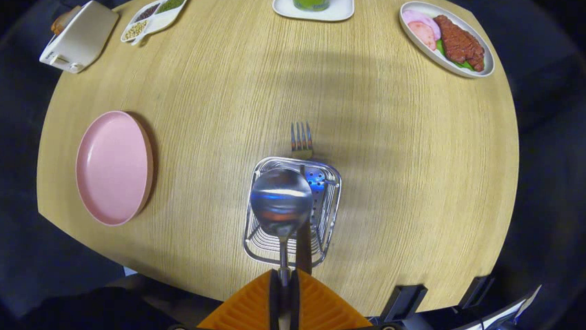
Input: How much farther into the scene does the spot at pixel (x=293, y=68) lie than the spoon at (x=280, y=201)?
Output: Just about 16.0 cm.
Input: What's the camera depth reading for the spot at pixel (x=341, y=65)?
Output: Close to 29.2 cm.
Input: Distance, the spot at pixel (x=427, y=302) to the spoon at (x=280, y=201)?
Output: Straight line: 36.2 cm.
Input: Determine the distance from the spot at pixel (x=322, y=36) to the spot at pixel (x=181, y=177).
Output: It's about 32.5 cm.
